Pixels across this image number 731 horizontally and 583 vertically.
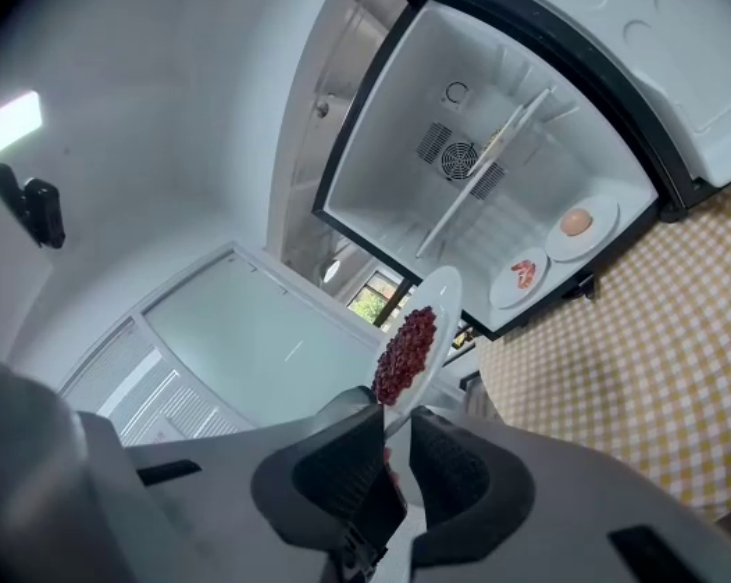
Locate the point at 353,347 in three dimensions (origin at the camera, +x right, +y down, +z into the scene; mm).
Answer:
(-94, 418, 1535)

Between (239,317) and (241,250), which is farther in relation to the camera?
(241,250)

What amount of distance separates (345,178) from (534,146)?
1.283 ft

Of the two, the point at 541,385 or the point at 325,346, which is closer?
the point at 541,385

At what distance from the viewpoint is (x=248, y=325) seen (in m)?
1.371

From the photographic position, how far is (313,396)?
1218mm

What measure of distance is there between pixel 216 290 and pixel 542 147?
73.49 inches

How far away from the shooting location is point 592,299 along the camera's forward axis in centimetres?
22.0

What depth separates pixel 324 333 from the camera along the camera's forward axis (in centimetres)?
153.0

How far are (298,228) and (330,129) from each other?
182.3 centimetres

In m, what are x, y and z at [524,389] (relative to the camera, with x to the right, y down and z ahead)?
(0.261, 0.163, 0.265)

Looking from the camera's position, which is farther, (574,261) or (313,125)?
(313,125)

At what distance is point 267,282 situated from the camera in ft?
5.378

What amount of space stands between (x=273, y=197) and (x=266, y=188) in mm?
89

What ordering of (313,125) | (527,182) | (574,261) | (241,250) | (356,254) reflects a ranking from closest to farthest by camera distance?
(574,261)
(527,182)
(241,250)
(313,125)
(356,254)

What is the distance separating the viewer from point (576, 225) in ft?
0.794

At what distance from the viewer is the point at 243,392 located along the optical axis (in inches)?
43.12

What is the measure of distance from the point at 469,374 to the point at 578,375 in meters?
1.516

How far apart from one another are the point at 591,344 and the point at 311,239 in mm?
4383

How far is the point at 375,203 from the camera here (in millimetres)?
467

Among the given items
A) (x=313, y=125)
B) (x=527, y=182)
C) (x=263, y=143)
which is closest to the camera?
(x=527, y=182)

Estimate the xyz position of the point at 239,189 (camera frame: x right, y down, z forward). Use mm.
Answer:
(-1071, -857, 1597)

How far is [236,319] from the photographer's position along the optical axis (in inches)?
53.58
